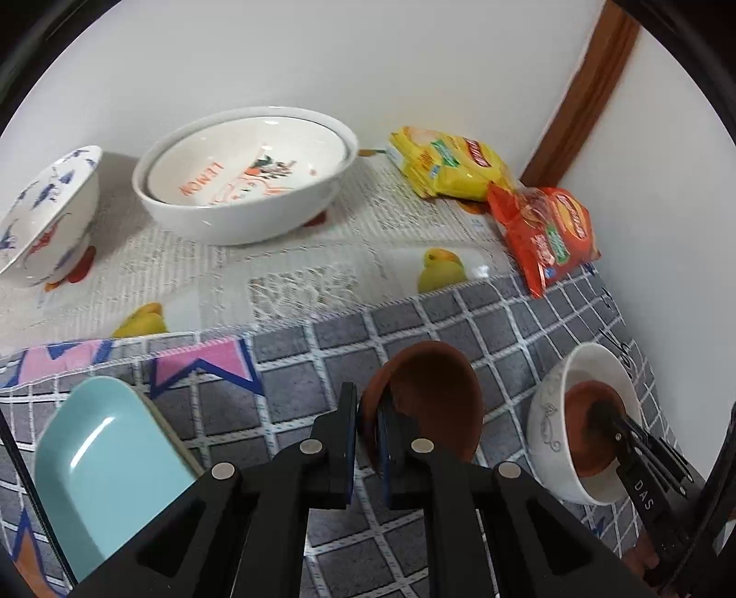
(1) how far away is the spot at pixel (209, 359) from the camera in this shot
I need it in m. Just the number.
Solution: 0.139
(2) Next, the distance between the spot at pixel (166, 231) and the spot at pixel (220, 391). I need it in m. Just the number.
Solution: 0.146
(3) Can you tell how far the spot at pixel (447, 115) is from the camera, in m? Just the number.
Solution: 0.274
(4) If you measured from the camera, how much farther would the spot at pixel (166, 231) be than the spot at pixel (220, 391), in m? Just the number.
Solution: 0.048
(5) please estimate depth for the spot at pixel (562, 272)
I need it in m. Just the number.
Solution: 0.206
(6) Let me know the depth of the spot at pixel (486, 431). I need it in m. Just the number.
Solution: 0.151
